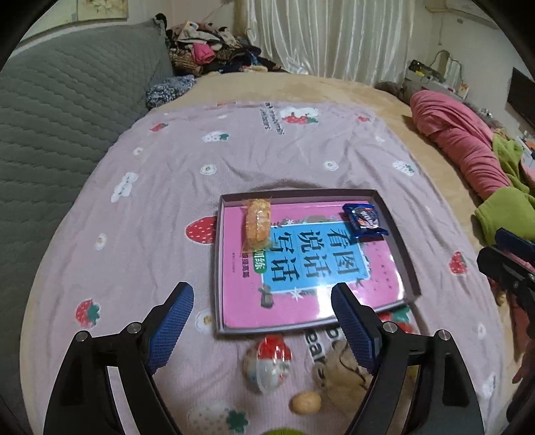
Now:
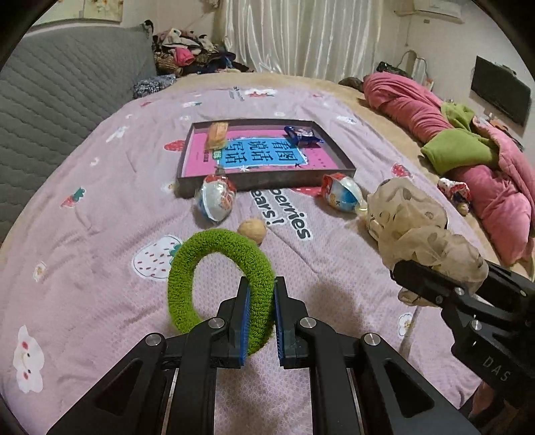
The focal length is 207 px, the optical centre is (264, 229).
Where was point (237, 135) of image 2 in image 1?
[283, 215]
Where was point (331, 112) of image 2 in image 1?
[386, 154]
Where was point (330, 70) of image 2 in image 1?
[361, 67]
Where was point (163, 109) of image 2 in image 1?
[179, 145]
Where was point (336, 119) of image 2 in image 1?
[394, 171]
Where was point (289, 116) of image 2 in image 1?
[343, 170]
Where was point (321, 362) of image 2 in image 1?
on the gripper
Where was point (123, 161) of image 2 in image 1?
[135, 252]
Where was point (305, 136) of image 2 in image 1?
[370, 228]
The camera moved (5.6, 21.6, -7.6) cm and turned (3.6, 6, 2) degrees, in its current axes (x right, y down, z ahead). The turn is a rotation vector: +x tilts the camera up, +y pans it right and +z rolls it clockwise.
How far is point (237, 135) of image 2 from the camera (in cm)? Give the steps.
Match in image 1: (283, 215)
Lens distortion: too large to triangulate
Estimated depth ≈ 44.3 cm
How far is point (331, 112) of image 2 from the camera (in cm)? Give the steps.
Match in image 1: (386, 154)
Lens distortion: too large to triangulate
Estimated depth ≈ 61.2 cm
